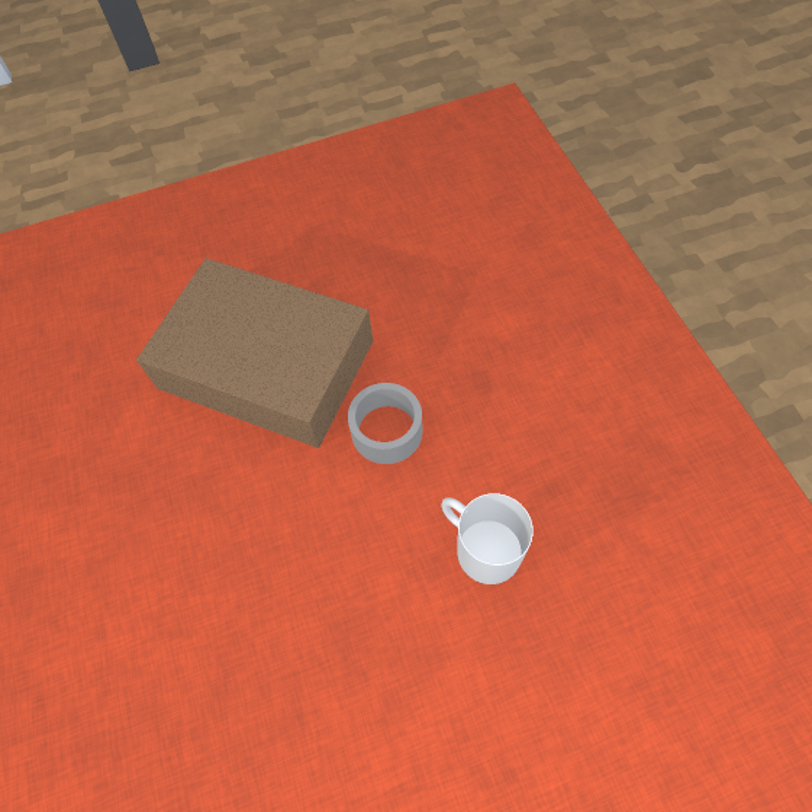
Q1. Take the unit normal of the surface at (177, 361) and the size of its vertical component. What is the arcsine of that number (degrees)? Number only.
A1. 90

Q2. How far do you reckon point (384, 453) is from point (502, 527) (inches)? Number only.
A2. 6.8

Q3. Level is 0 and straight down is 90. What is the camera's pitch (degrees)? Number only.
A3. 62

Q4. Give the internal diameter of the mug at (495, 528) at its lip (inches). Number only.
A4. 3.1

